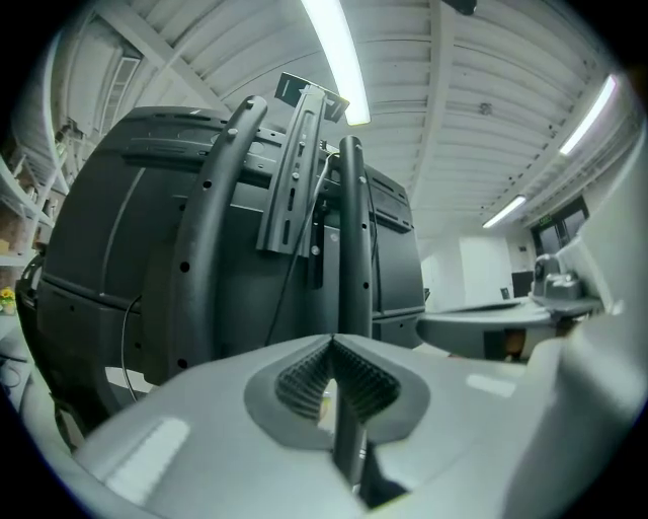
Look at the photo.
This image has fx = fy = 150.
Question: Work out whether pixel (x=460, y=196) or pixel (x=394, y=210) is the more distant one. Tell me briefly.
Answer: It would be pixel (x=460, y=196).

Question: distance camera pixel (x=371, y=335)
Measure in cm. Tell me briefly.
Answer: Pixel (x=371, y=335) sits about 21 cm away.

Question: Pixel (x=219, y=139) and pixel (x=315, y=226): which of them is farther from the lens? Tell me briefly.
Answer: My answer is pixel (x=315, y=226).

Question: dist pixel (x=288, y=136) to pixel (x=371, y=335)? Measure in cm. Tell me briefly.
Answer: It's about 38 cm.

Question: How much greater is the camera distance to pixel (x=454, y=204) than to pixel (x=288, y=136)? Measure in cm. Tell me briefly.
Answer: Pixel (x=454, y=204) is farther by 214 cm.

